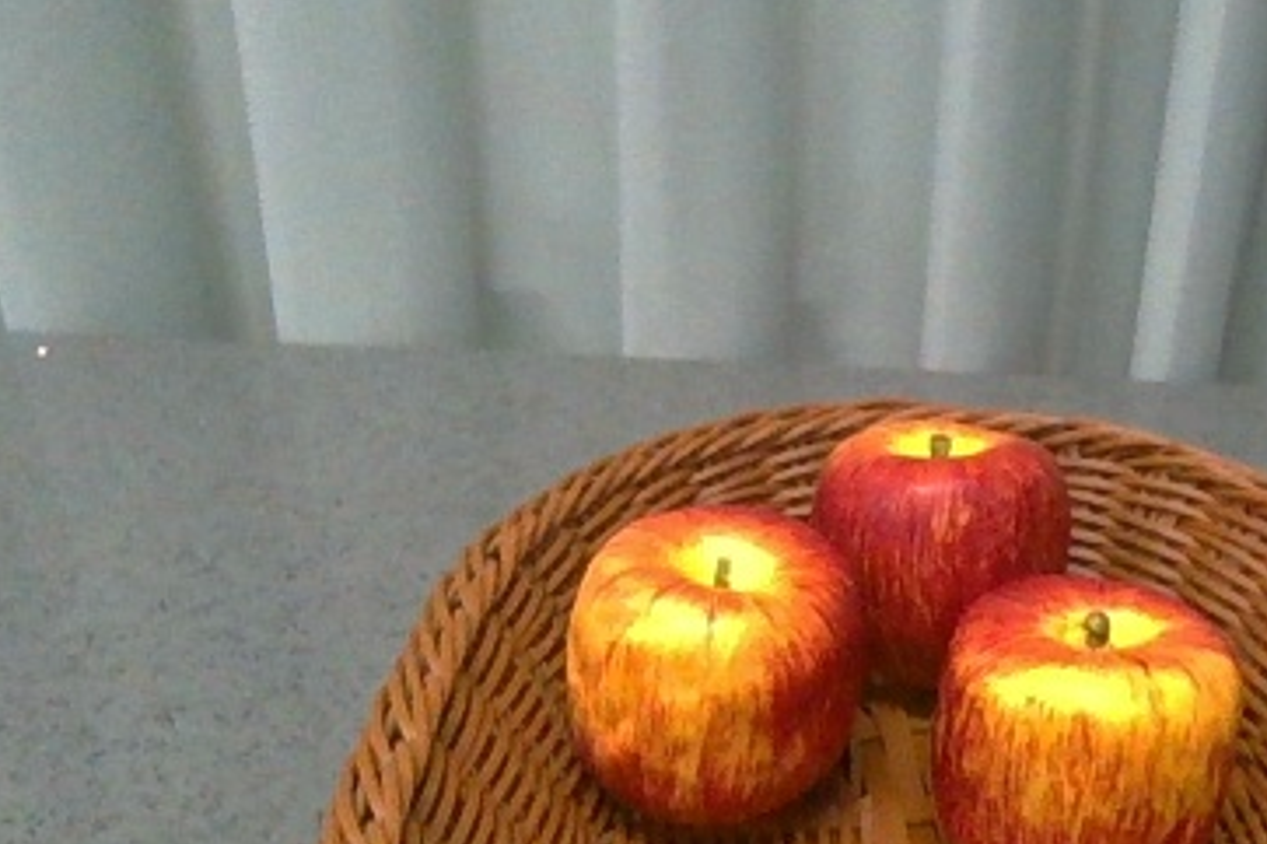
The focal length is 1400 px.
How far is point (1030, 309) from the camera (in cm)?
65.6
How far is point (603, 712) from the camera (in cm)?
30.4
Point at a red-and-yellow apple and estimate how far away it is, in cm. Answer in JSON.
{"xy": [715, 635], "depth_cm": 29.3}
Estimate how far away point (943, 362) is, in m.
0.66
